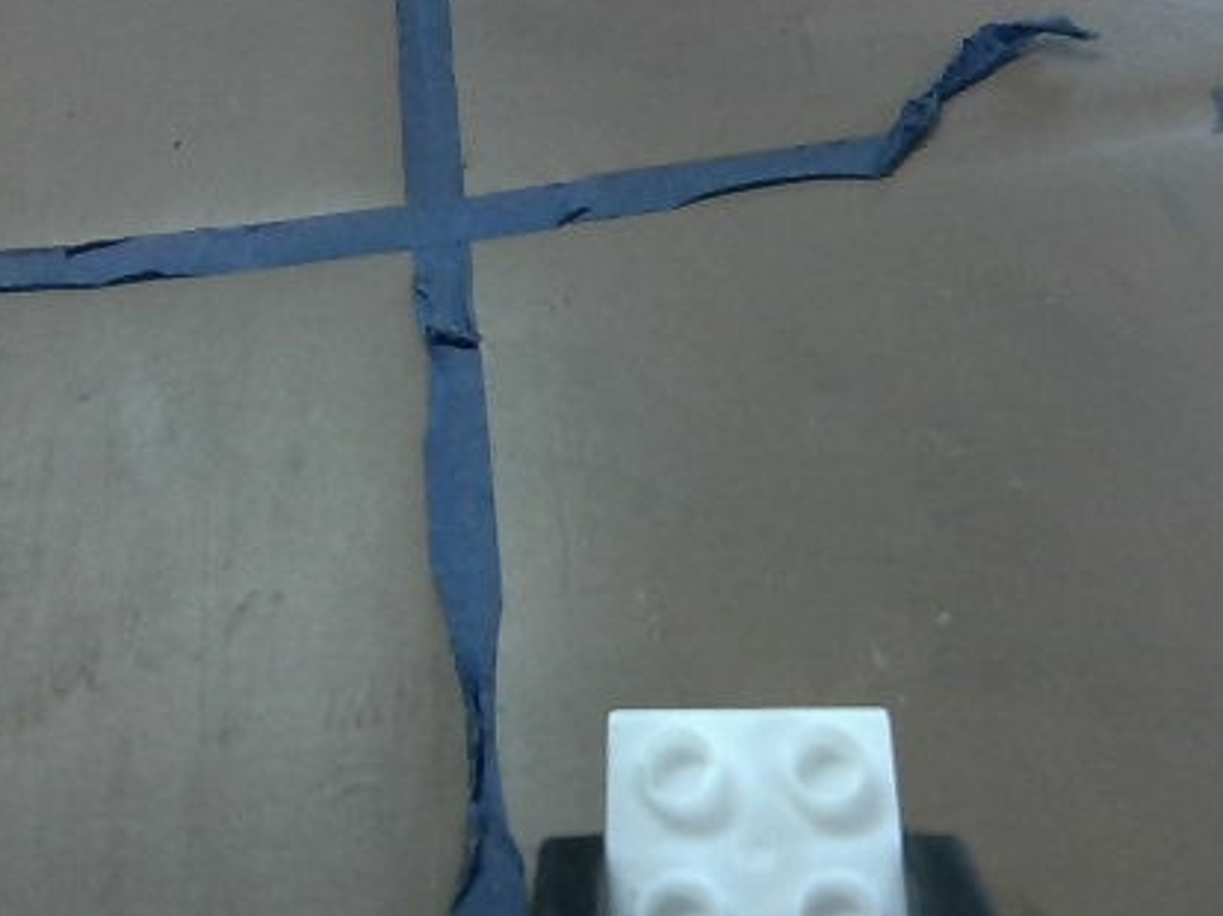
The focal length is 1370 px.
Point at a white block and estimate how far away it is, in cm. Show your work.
Pixel: (751, 819)
Endpoints: (607, 874), (902, 874)
Apparent size = 902 - 607 = 295 px
Physical size ≈ 3.0 cm
Depth = focal length · physical size / apparent size = 1370 · 3.0 / 295 = 13.9 cm
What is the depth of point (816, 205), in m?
0.229
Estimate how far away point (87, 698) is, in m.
0.188
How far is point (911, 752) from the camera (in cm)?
17.7
